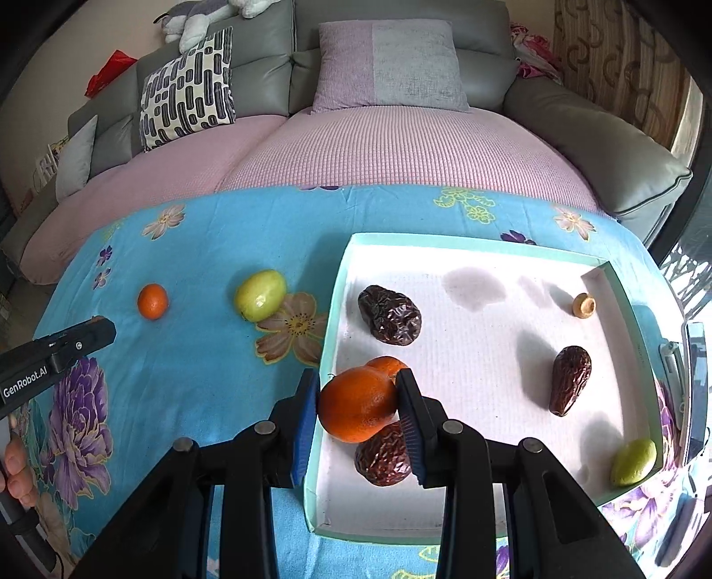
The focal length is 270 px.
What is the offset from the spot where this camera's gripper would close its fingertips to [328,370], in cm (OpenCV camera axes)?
(-1.8, 0.6, 4.9)

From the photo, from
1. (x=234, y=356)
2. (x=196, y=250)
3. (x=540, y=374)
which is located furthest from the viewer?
(x=196, y=250)

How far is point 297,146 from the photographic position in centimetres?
43.7

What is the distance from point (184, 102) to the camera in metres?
0.543

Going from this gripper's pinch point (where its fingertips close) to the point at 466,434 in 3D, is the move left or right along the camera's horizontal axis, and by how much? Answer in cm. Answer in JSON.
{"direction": "right", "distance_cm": 3.4}

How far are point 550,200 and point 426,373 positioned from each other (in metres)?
0.380

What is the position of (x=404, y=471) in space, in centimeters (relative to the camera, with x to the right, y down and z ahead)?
(2.8, 9.1, 13.0)

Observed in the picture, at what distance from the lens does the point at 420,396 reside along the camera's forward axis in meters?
0.096

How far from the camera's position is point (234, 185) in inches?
16.57

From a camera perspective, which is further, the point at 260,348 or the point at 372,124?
the point at 372,124

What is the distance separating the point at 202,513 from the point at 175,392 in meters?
0.180

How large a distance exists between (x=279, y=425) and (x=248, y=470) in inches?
0.91

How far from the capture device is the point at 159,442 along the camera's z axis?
164 millimetres

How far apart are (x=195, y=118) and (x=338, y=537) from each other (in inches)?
38.39

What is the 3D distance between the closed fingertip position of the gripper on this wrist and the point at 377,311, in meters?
0.074

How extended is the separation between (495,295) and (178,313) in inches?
12.23

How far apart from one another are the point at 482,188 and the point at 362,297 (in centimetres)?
28.8

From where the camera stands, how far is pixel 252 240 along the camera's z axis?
29.0 centimetres

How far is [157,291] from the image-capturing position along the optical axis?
23.5cm

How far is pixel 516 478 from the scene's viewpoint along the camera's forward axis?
60 millimetres

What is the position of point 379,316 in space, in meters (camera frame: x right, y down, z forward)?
(0.017, 0.007, 0.188)

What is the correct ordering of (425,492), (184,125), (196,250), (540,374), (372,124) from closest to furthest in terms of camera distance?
1. (425,492)
2. (540,374)
3. (196,250)
4. (372,124)
5. (184,125)

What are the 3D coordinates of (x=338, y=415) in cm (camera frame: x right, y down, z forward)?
(-0.7, 4.4, 10.5)

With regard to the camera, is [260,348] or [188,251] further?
[188,251]

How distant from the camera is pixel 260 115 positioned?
715mm

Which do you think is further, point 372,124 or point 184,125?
point 184,125

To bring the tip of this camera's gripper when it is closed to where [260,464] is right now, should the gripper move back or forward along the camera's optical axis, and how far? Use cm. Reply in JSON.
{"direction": "back", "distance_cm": 6.6}
